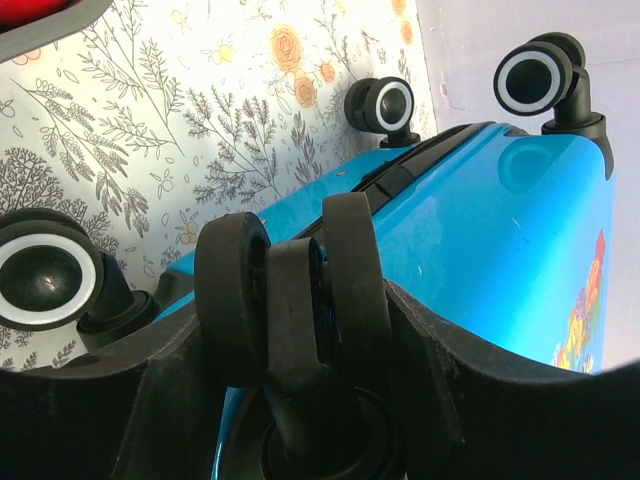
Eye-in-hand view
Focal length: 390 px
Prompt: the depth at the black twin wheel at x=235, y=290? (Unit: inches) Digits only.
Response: 4.0

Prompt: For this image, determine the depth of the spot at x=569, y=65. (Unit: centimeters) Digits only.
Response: 28.0

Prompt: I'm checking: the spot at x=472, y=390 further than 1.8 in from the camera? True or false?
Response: true

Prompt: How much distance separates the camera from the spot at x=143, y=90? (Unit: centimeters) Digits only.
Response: 25.7

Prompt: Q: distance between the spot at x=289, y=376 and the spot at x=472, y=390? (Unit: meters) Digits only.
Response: 0.048

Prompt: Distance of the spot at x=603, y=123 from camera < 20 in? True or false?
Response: true

